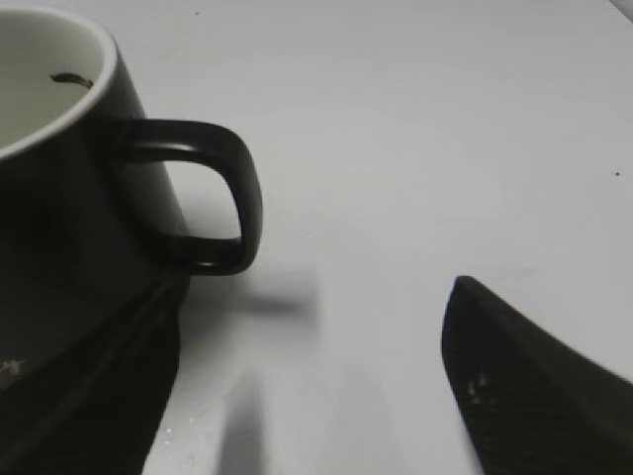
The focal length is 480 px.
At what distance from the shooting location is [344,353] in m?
0.160

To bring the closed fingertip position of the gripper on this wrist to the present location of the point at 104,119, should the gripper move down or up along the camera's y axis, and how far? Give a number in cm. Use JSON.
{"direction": "up", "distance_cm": 4.9}

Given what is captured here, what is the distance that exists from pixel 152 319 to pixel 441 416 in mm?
93

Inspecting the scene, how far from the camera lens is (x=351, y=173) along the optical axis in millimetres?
219

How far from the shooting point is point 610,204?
0.208 m

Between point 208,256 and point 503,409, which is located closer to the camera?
point 503,409

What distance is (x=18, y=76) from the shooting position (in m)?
0.156

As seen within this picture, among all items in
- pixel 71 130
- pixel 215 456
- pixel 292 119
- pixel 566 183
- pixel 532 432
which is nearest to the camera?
pixel 532 432

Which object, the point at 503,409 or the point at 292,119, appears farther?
the point at 292,119

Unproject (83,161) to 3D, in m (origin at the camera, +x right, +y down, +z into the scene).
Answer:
(-0.054, -0.013, 0.112)

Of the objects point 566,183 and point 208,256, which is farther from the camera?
point 566,183

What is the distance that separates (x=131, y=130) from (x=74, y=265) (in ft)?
0.118

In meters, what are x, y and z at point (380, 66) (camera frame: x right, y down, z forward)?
(0.036, -0.089, 0.283)

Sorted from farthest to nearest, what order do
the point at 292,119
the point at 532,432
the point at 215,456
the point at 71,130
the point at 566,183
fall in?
the point at 292,119, the point at 566,183, the point at 215,456, the point at 71,130, the point at 532,432

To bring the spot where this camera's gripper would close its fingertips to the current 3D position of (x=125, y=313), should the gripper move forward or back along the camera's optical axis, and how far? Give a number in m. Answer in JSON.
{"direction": "back", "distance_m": 0.021}

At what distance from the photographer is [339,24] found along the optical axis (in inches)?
12.52

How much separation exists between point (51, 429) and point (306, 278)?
0.391 feet

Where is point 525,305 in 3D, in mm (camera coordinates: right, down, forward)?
(74, 31, 174)

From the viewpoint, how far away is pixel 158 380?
10.8 centimetres

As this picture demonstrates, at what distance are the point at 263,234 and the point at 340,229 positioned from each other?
0.102 feet

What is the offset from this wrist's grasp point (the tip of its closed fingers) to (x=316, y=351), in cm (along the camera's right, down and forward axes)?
(0.0, 1.8, 3.9)

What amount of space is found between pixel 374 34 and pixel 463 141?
0.113 m

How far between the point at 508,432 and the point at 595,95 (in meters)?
0.234

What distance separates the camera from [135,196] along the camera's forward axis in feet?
0.430

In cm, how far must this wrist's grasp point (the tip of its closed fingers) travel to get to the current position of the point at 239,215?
3.7

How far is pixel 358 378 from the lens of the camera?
154 mm

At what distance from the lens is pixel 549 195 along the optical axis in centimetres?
21.2
